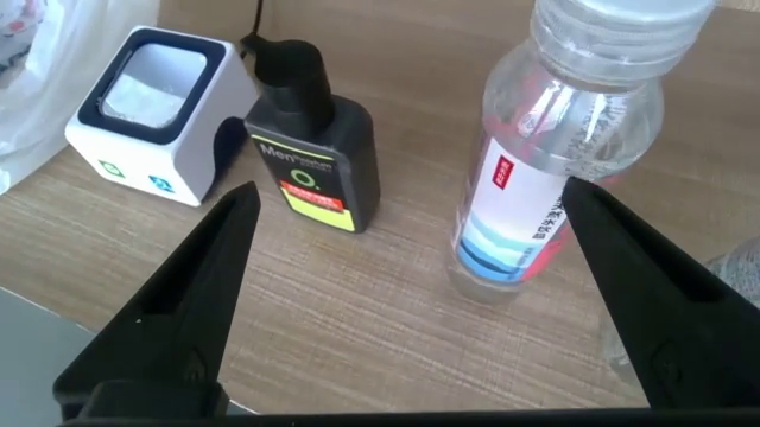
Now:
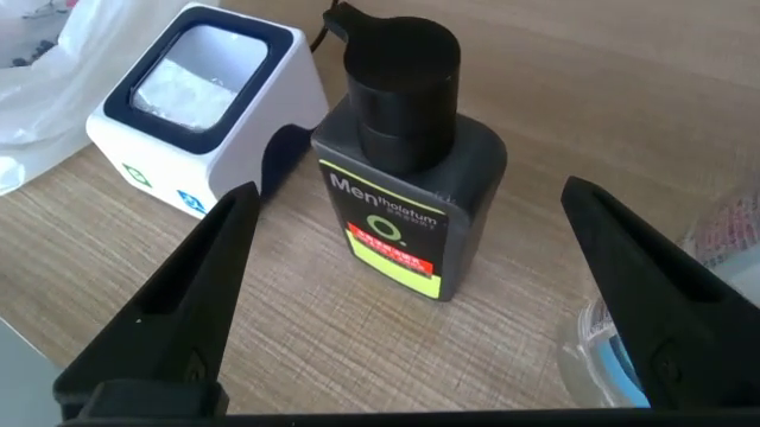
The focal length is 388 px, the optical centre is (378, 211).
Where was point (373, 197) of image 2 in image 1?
[290, 156]
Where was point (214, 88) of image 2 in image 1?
[166, 95]
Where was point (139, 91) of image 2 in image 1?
[106, 101]
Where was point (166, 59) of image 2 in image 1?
[124, 74]
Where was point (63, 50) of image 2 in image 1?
[32, 73]
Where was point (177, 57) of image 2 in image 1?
[132, 71]
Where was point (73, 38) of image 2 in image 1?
[40, 62]
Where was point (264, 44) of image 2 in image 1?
[203, 56]
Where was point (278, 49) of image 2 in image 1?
[214, 59]
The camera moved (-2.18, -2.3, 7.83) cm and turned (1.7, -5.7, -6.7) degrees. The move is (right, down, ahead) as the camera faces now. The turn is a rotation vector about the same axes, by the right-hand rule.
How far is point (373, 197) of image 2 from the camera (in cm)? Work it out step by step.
Same point in image 1: (290, 156)
Lens distortion: small
With the camera's turn undone = (290, 156) rotated by (-1.7, 5.7, 6.7) degrees = (336, 161)
Disparity in x = 336 - 373 = -37 px
Pixels from centre = 336 - 378 = -42 px
Depth = (focal length * move right - pixels from centre * move ahead) / disparity = (388 * (-2.18) - (-42) * 7.83) / (-37) = (-845.84 - (-328.86)) / (-37) = -516.98 / (-37) = 14.0 cm
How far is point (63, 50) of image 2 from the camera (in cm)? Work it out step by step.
Same point in image 1: (32, 73)
Lens distortion: small
With the camera's turn undone = (32, 73) rotated by (-1.7, 5.7, 6.7) degrees = (115, 62)
Disparity in x = 115 - 63 = 52 px
Pixels from centre = 115 - 378 = -263 px
Depth = (focal length * move right - pixels from centre * move ahead) / disparity = (388 * (-2.18) - (-263) * 7.83) / 52 = (-845.84 - (-2059.29)) / 52 = 1213.45 / 52 = 23.3 cm
